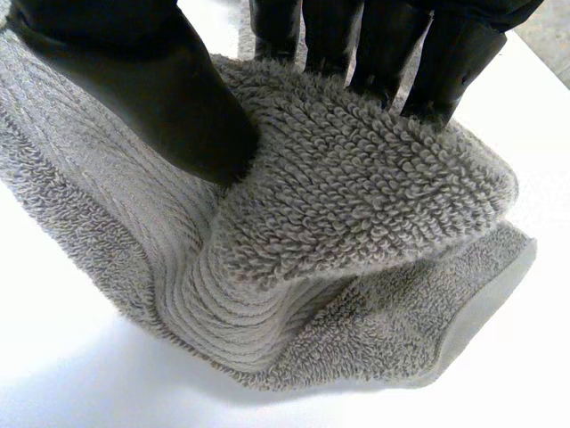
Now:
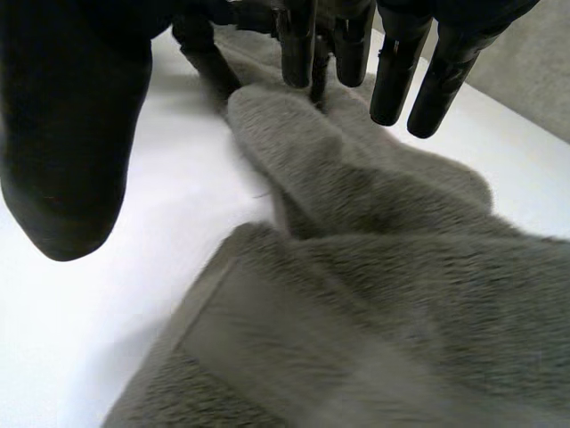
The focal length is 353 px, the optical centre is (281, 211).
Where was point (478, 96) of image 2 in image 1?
[565, 96]
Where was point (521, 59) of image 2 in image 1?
out of view
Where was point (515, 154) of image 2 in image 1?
out of view
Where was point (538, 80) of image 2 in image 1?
out of view
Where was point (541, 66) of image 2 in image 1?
out of view
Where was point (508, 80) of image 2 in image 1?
out of view
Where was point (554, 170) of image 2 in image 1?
out of view
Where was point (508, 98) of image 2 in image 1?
out of view
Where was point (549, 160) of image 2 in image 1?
out of view
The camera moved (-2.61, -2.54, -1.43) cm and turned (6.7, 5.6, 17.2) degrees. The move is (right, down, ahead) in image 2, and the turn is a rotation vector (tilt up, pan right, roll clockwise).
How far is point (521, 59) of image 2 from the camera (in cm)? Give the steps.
In image 1: out of view, so can't triangulate
Depth ≈ 60.4 cm
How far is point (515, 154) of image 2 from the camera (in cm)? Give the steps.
In image 1: out of view, so can't triangulate
Depth ≈ 51.5 cm
